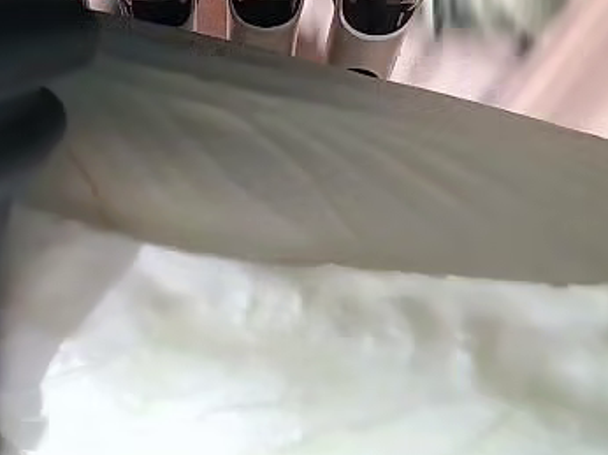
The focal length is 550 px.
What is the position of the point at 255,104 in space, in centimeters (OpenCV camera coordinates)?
(-0.8, -2.1, 9.6)

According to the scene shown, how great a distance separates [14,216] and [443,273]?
58mm

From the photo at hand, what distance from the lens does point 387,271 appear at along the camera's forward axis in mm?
77

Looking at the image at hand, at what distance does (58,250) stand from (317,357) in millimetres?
38

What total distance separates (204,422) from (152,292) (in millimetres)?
22

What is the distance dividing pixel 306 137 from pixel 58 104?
4.1 cm

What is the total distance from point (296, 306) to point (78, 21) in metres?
0.042

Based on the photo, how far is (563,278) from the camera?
78 millimetres

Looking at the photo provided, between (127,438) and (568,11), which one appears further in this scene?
(568,11)

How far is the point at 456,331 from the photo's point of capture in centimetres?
7.6

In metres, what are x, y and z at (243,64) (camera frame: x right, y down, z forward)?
(-0.011, -0.029, 0.100)

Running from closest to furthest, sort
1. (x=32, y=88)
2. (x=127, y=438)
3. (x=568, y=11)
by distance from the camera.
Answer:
(x=32, y=88) → (x=127, y=438) → (x=568, y=11)

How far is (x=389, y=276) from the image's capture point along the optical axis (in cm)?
7.7

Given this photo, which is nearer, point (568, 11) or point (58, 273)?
point (58, 273)

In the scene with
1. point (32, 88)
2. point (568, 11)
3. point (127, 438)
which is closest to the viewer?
point (32, 88)

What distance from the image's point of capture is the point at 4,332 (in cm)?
7.8

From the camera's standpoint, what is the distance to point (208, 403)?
3.01 inches

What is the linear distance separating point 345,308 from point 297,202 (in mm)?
19

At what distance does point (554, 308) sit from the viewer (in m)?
0.077

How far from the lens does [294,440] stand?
78mm

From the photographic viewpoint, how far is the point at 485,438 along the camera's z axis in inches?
3.06

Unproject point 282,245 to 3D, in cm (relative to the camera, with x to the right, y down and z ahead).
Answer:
(-0.3, 0.2, 7.7)

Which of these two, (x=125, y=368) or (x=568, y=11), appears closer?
(x=125, y=368)
